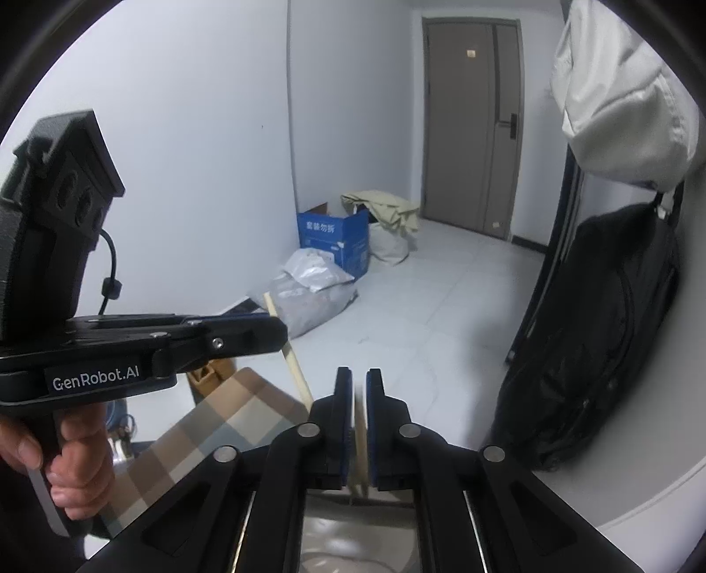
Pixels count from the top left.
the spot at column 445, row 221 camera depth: 7.3 feet
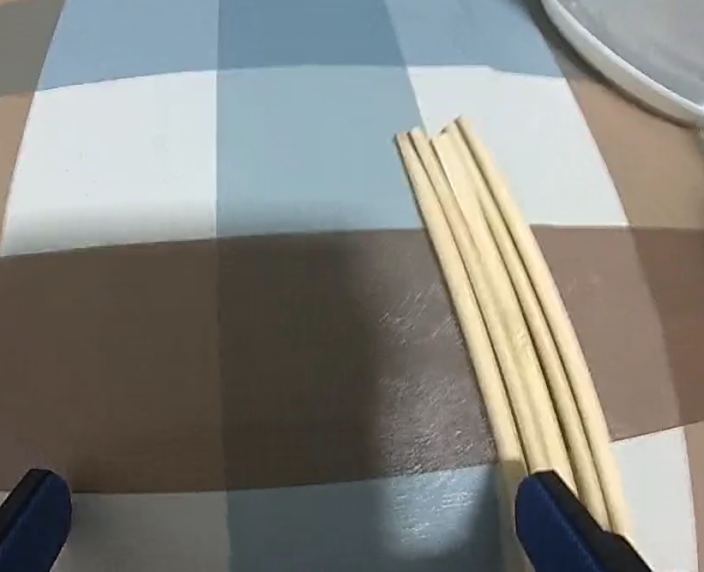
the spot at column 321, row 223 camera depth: 0.4 feet
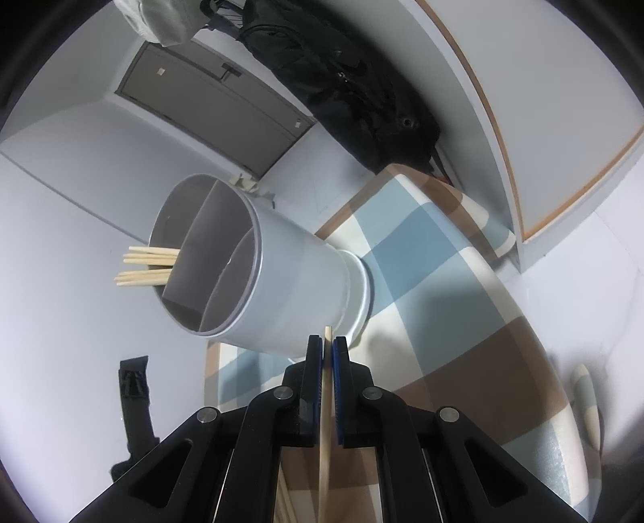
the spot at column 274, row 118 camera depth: 6.1 feet
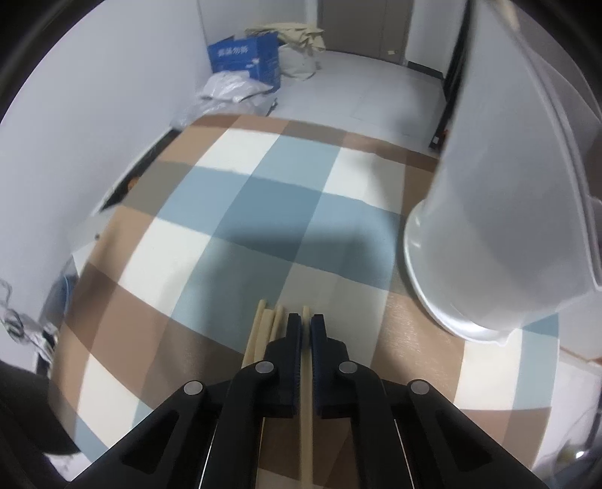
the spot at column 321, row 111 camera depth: 2.9 feet
